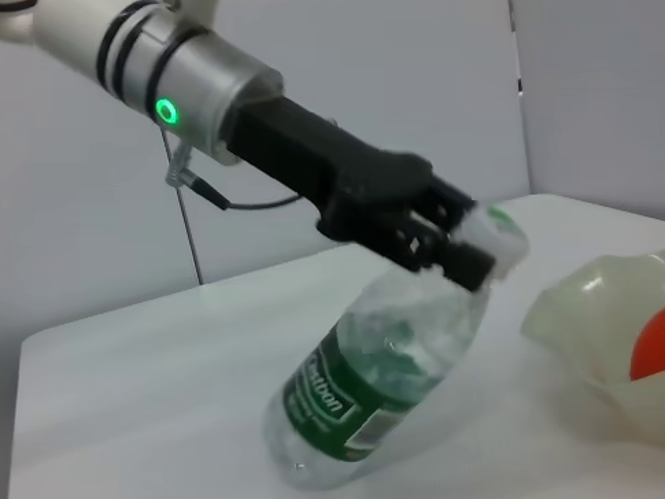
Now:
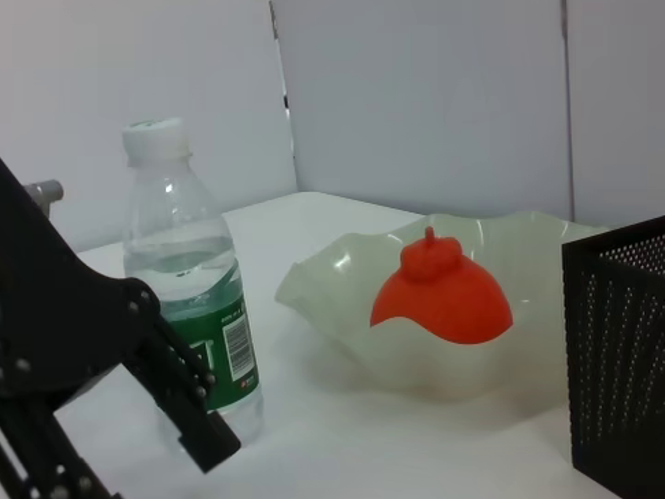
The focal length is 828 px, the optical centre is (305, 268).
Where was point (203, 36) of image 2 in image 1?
[437, 33]
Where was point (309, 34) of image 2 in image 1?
[552, 26]
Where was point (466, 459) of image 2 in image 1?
out of view
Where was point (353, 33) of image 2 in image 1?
[604, 23]
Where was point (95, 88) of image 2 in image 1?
[326, 92]
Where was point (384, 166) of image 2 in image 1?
[635, 169]
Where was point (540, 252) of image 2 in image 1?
out of view
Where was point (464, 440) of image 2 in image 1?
out of view
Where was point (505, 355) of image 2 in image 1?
out of view
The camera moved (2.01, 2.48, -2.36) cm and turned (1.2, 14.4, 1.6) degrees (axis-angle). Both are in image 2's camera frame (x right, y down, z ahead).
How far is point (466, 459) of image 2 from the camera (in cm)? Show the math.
Same point in image 1: out of view, so can't triangulate
Estimated depth: about 40.8 cm
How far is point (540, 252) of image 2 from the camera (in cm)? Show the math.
Same point in image 1: out of view, so can't triangulate
Estimated depth: about 57.0 cm
